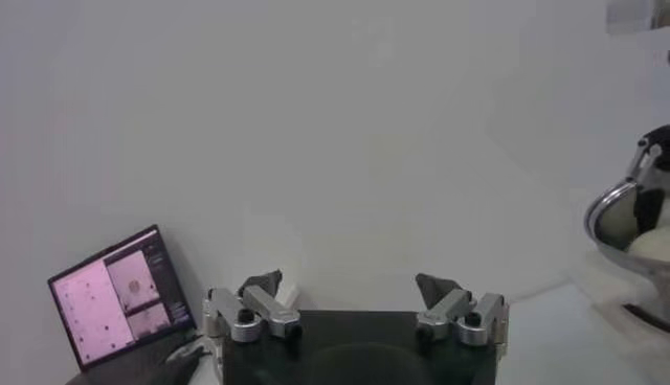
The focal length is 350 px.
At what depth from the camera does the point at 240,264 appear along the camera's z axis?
771 mm

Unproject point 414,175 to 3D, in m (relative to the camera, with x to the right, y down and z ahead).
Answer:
(0.150, -0.037, 0.668)

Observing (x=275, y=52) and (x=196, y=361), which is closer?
(x=196, y=361)

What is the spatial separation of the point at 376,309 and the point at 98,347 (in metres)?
0.679

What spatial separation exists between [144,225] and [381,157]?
56.8 cm

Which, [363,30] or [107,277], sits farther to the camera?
[107,277]

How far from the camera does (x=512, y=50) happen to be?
601mm

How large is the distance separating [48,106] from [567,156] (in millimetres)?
1110

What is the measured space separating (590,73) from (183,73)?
2.534ft

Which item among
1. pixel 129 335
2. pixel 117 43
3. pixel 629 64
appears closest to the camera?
pixel 629 64

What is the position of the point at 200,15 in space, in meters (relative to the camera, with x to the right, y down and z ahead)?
(-0.278, -0.364, 0.695)

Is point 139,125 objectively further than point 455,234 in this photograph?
Yes

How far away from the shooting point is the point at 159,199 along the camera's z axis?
78.1 centimetres

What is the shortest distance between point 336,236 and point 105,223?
0.564 metres

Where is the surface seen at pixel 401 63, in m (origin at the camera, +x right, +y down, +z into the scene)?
(0.120, -0.243, 0.639)

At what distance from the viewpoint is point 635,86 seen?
57.4 centimetres

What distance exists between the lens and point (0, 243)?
88.2cm

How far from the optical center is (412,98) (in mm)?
645

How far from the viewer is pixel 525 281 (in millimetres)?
662

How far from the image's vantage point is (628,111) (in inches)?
22.91

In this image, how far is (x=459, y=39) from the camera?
2.017 ft

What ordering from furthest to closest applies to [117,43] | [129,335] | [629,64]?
[129,335] → [117,43] → [629,64]

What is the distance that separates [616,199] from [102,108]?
96.6 cm
